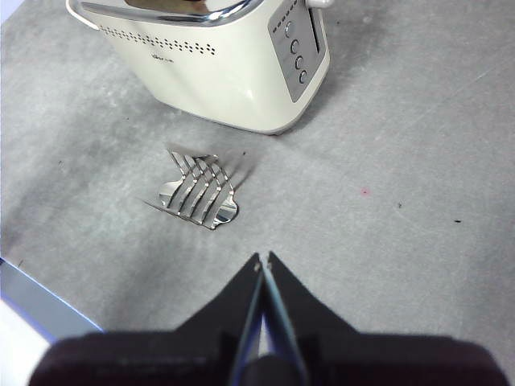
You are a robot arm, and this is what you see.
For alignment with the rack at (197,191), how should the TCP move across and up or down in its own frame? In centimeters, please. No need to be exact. 8 cm left, 9 cm down
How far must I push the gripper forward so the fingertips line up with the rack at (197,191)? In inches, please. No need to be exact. 12 in
